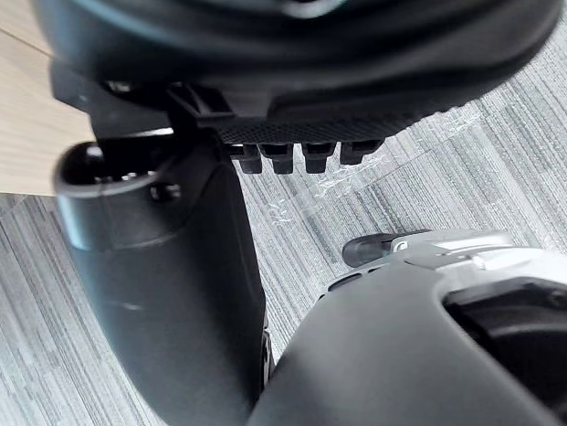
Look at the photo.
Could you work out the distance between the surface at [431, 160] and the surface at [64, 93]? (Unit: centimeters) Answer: approx 61.0 centimeters
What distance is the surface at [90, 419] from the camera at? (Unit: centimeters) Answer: Roughly 79.4 centimeters from the viewpoint.
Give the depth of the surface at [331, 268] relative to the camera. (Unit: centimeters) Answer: Depth: 61.2 centimeters.
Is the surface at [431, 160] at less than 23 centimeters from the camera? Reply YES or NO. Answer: NO
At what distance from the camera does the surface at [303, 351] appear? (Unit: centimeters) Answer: That's 7.0 centimeters.
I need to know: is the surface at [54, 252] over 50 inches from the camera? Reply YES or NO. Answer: NO
